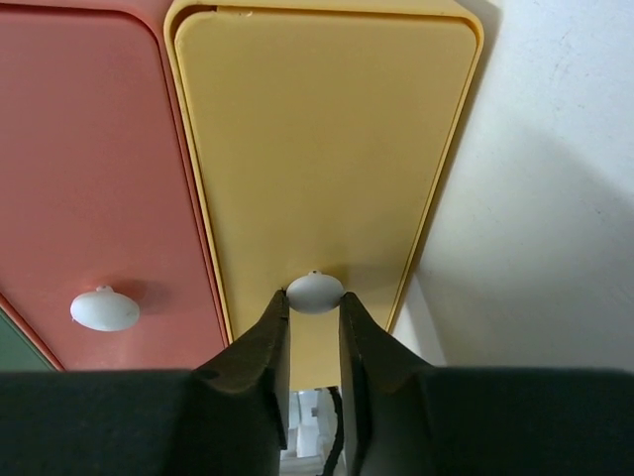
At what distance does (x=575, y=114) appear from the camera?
7.0 cm

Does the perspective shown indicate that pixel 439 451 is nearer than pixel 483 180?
Yes

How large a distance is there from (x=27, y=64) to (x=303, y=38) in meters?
0.058

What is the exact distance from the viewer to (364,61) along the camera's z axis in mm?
87

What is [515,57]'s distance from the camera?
85 mm

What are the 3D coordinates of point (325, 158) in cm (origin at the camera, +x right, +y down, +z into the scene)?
(0.0, -2.3, 10.4)

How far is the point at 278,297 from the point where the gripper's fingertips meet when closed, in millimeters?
19

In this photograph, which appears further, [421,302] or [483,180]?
[421,302]

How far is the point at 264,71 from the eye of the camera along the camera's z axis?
0.280ft

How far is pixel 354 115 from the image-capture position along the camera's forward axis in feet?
0.316

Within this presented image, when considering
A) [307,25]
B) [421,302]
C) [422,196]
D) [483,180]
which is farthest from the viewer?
[421,302]

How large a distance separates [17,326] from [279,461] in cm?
11.8

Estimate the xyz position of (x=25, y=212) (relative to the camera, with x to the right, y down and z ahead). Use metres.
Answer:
(-0.082, -0.008, 0.106)

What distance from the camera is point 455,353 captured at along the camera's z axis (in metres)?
0.122

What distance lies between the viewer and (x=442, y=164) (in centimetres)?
11.2

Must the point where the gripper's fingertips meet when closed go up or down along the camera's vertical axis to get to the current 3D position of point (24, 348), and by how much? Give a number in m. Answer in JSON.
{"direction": "down", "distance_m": 0.019}

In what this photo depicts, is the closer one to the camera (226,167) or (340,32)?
(340,32)

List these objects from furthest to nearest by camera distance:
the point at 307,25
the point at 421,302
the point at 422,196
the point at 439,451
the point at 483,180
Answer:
the point at 421,302, the point at 422,196, the point at 483,180, the point at 307,25, the point at 439,451

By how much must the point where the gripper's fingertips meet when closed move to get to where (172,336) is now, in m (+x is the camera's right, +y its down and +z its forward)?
(-0.059, 0.017, 0.010)

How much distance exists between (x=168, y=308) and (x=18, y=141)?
7.4cm

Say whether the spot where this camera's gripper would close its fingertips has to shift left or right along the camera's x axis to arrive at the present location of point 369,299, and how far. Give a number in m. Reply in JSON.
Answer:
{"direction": "right", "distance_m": 0.021}

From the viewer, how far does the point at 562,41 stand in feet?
0.238

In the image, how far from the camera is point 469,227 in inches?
4.29

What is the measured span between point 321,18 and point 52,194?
8.3cm

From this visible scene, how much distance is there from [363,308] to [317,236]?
2.7 cm

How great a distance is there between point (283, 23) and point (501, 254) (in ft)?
0.236

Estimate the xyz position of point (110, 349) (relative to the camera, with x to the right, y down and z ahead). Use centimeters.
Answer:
(-8.8, 4.4, 15.8)
